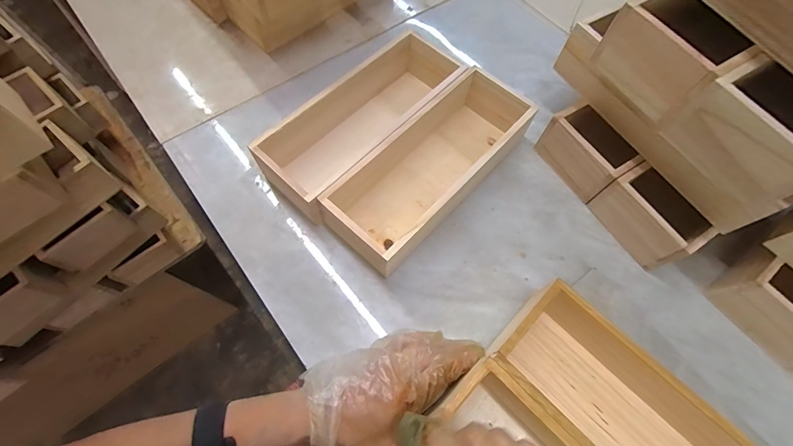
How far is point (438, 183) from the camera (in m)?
0.39
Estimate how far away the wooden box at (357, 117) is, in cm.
45.1
